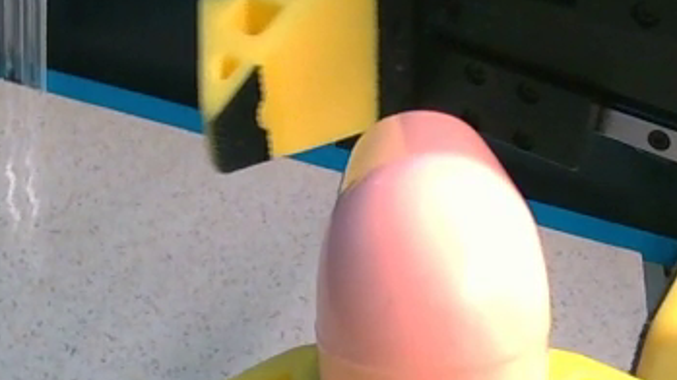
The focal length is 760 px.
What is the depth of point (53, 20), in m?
0.821
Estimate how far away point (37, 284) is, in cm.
49.6
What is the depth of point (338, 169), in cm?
74.7
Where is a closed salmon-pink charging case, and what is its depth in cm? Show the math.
Location: (433, 318)
Opposite edges: (319, 348), (548, 348)
Size in the image = 548 - 319 = 229 px
True size: about 1.9 cm
Distance = focal length * true size / size in the image = 760 * 1.9 / 229 = 6.3 cm
